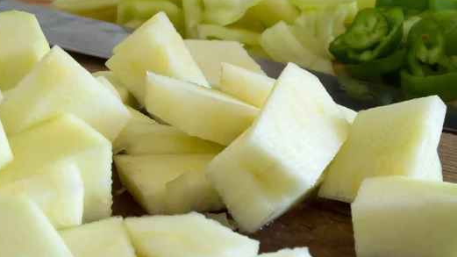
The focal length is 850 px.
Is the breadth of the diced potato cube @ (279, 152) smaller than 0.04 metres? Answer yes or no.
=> yes
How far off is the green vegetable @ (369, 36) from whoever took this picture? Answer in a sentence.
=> The distance from the camera to the green vegetable @ (369, 36) is 0.271 metres.
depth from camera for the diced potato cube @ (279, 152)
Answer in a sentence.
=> The distance between the lens and the diced potato cube @ (279, 152) is 0.182 metres.
